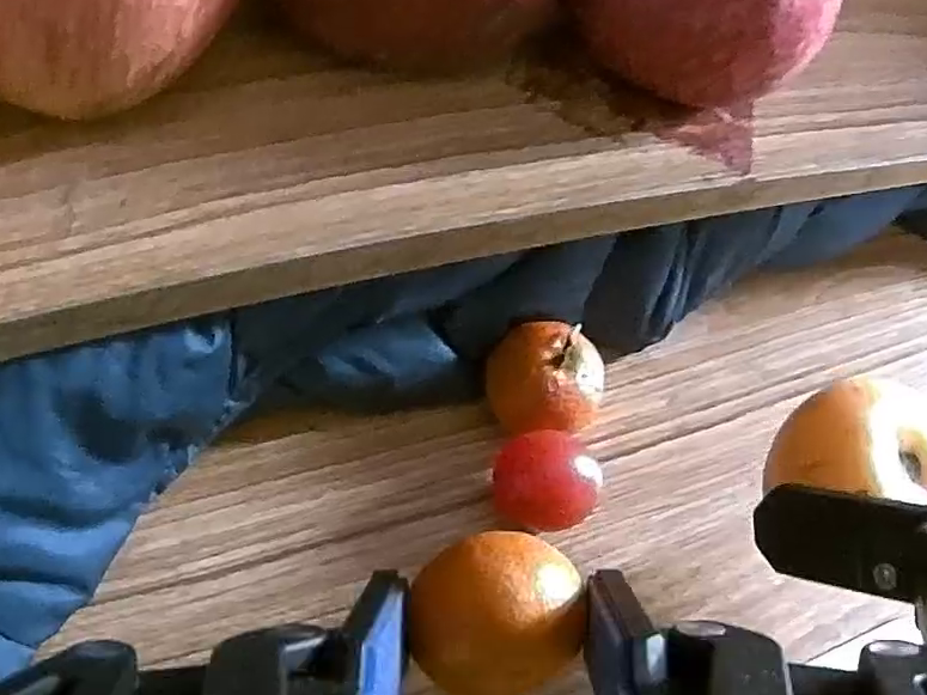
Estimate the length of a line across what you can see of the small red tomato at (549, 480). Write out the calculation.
Physical size: about 2.6 cm
Edge pixels: (492, 480), (603, 480)
Size in the image = 603 - 492 = 111 px
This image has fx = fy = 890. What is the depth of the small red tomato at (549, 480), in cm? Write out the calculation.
Distance from the camera = focal length * physical size / size in the image = 890 * 2.6 / 111 = 20.8 cm
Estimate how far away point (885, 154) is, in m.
0.22
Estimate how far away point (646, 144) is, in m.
0.20
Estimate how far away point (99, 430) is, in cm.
16.1
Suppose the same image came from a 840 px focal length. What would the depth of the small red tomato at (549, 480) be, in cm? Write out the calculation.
Distance from the camera = focal length * physical size / size in the image = 840 * 2.6 / 111 = 19.7 cm
